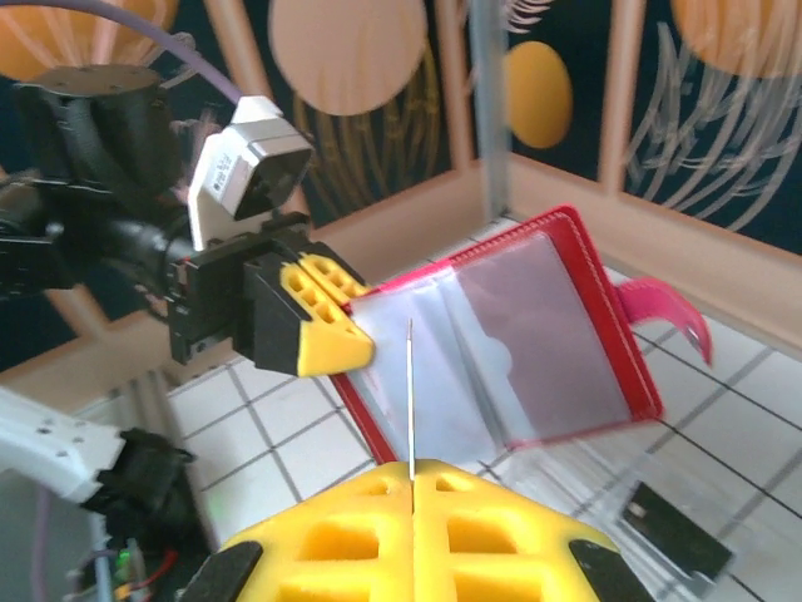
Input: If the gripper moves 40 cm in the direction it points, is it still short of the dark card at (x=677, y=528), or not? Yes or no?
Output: no
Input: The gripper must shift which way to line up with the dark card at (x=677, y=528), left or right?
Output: right
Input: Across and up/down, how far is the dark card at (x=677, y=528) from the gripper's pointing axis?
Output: right by 23.3 cm, then down by 28.4 cm
